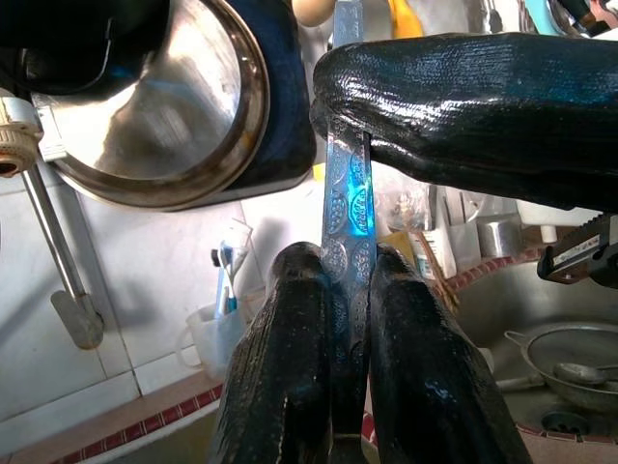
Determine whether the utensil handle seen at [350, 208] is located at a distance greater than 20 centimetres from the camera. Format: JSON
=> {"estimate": false}
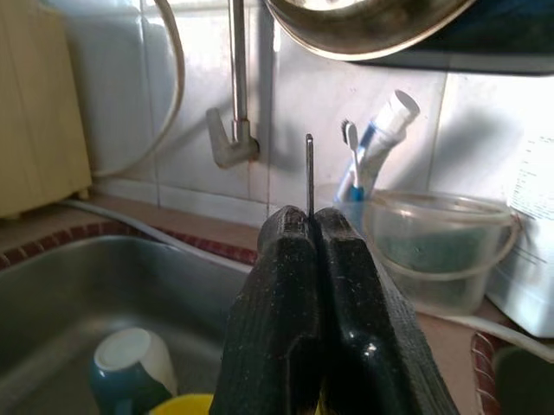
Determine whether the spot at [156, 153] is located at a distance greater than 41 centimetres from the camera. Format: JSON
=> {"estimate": true}
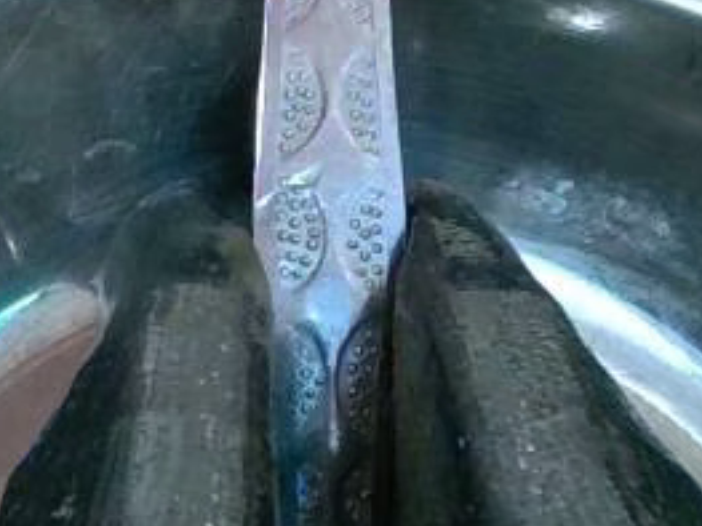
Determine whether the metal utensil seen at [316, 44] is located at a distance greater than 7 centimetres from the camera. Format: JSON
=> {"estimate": true}
